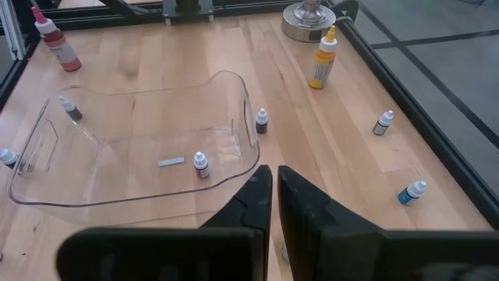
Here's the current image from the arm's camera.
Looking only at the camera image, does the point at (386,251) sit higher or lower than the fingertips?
Lower.
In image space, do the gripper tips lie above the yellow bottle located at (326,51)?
No.
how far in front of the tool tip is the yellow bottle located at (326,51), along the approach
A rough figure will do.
14 inches.
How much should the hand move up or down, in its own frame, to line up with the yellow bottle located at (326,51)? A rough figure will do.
Up 2 inches.
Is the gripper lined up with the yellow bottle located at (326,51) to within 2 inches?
No.
